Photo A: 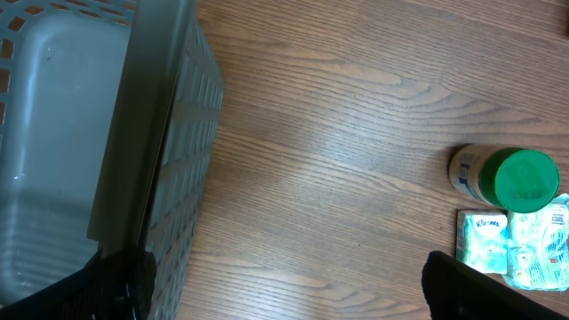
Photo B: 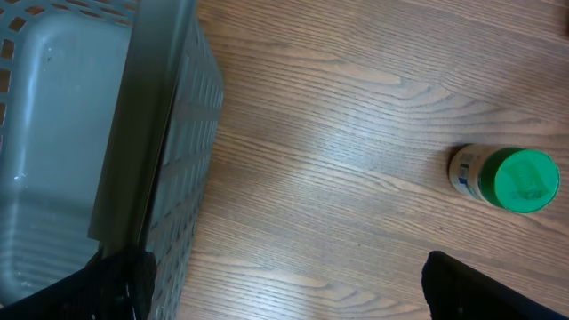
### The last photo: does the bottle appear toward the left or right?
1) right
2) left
1

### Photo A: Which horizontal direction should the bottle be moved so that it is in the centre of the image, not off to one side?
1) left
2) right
1

